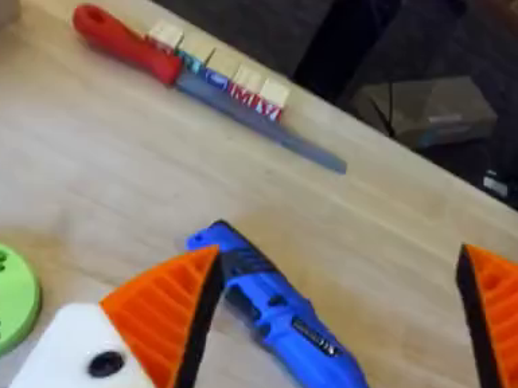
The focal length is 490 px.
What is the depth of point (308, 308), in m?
0.42
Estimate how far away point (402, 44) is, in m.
2.33
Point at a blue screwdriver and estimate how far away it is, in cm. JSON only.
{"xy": [292, 333], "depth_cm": 40.5}
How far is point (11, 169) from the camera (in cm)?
40.1
